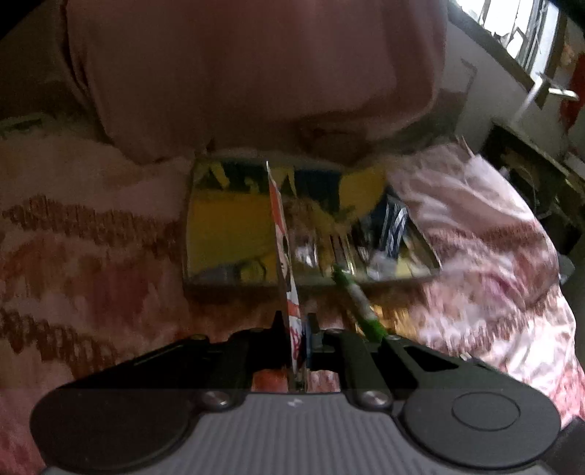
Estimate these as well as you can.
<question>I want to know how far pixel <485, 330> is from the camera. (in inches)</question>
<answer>13.5</answer>
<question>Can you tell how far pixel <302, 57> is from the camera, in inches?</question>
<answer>17.2</answer>
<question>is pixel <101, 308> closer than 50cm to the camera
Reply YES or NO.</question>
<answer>YES</answer>
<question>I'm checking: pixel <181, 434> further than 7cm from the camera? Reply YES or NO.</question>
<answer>NO</answer>
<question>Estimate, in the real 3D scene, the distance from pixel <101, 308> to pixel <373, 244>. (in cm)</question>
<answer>36.7</answer>
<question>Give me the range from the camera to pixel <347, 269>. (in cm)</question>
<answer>34.1</answer>
